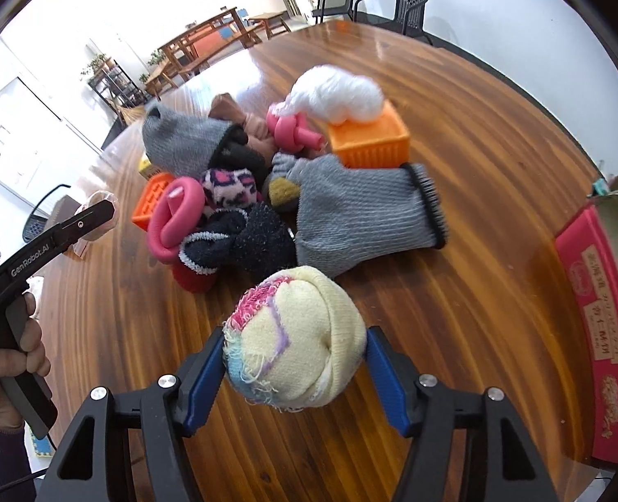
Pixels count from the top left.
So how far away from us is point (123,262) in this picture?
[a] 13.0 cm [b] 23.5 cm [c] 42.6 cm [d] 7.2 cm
b
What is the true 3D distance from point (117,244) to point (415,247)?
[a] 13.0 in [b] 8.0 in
a
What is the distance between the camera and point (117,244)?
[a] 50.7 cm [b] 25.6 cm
b
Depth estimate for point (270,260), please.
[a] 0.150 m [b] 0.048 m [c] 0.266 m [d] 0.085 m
a
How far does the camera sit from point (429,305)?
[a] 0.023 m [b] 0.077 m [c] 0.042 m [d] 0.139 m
d
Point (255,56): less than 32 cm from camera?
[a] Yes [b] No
b
